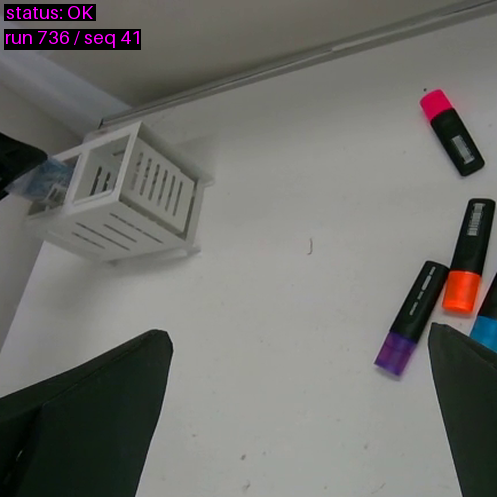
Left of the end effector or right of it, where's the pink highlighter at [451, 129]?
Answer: right
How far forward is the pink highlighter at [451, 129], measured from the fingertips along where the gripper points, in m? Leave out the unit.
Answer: 0.308
